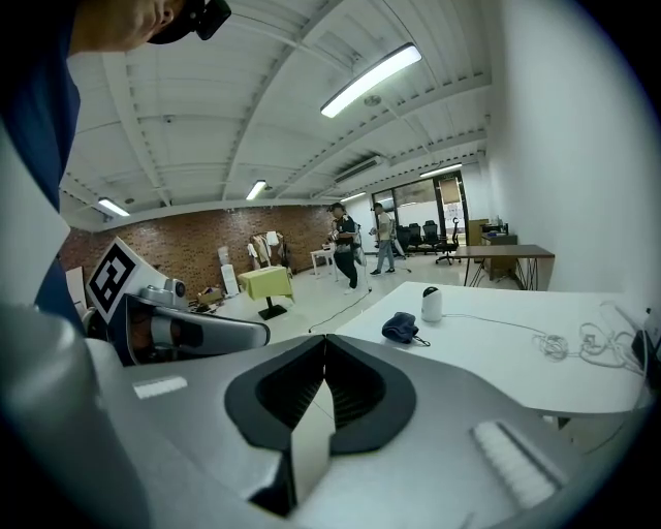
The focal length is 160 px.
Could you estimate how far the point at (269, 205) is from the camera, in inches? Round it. 191 in
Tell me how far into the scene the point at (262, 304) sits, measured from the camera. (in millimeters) 3041 mm
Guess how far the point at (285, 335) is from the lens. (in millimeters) 1840 mm
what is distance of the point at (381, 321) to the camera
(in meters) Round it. 0.55 m
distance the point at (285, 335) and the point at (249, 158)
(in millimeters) 3264 mm
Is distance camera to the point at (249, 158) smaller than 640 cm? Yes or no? yes
